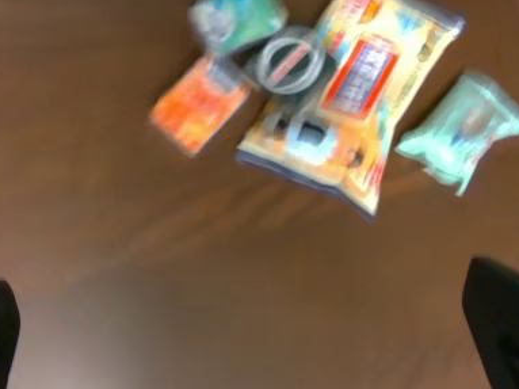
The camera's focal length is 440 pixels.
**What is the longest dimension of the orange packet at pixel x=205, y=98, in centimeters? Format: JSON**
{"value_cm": 8.7}

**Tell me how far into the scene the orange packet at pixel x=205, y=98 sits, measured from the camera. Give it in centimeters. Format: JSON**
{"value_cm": 38.4}

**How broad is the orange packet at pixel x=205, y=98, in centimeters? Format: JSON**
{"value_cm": 5.3}

